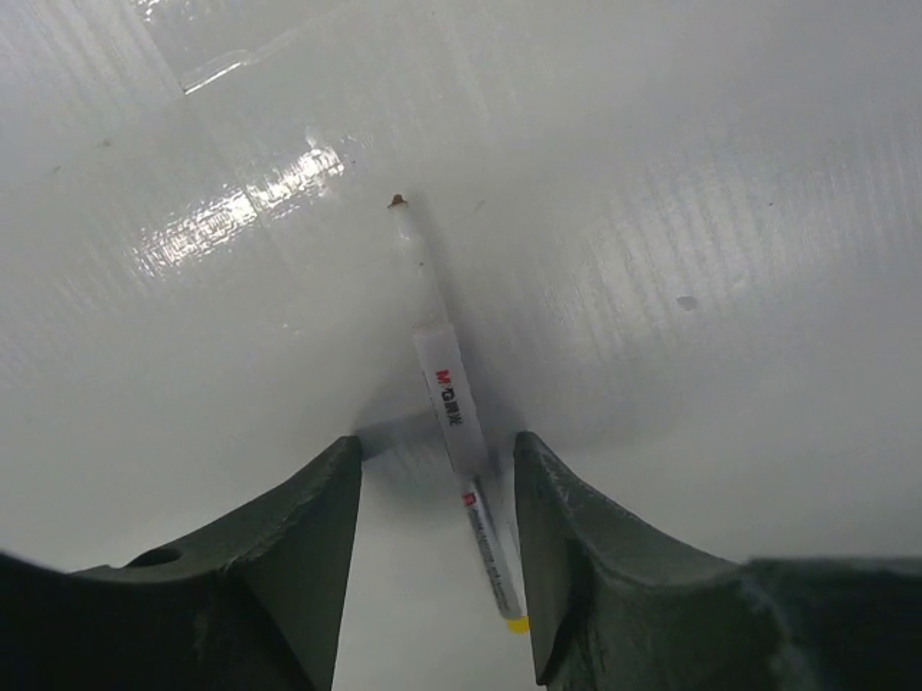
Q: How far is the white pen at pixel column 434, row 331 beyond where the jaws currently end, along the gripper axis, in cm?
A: 1.4 centimeters
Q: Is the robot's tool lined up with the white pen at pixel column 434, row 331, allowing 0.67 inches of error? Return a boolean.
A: false
